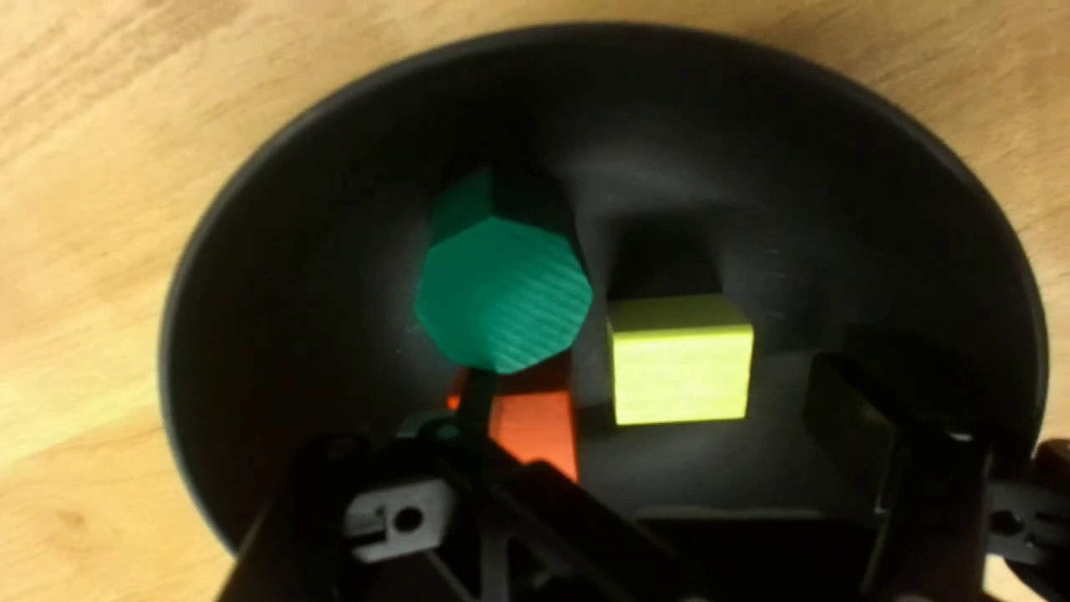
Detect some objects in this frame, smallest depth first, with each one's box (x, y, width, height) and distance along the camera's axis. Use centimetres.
- green octagonal block: [415, 169, 178, 205], 12.4 cm
- black bowl: [160, 24, 887, 524], 14.1 cm
- yellow block: [609, 295, 144, 131], 14.9 cm

